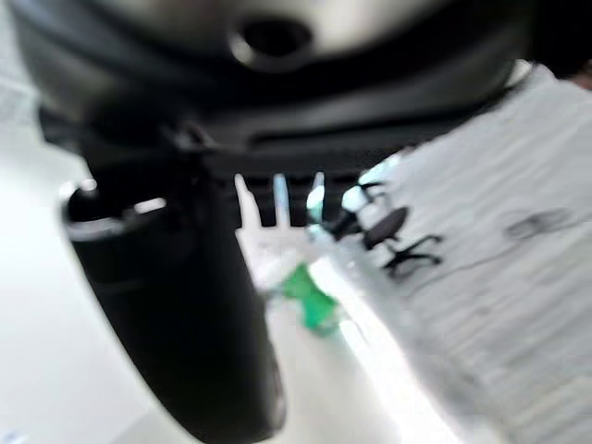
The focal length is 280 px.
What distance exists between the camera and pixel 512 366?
1035mm

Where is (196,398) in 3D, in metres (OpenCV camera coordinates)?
(-0.027, 0.046, 0.078)

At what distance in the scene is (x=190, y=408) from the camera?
0.080 m

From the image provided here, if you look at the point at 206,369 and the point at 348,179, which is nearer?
the point at 206,369

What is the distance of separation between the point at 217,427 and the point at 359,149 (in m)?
0.091

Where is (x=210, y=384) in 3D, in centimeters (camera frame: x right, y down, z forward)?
(-2.3, 4.2, 7.7)

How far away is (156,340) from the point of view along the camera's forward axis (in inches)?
2.65

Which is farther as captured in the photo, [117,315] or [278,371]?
[278,371]

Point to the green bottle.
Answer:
[310, 297]

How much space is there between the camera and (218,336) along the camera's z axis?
0.233ft

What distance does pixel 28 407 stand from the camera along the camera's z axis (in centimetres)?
89.8

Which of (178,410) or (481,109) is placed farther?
(178,410)

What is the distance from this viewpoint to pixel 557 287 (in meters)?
1.147

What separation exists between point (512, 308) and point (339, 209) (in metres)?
1.505

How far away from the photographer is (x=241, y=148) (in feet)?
0.183

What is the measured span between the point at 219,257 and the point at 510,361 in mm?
1381

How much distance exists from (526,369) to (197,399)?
130.9 cm

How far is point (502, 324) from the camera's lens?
122.2cm
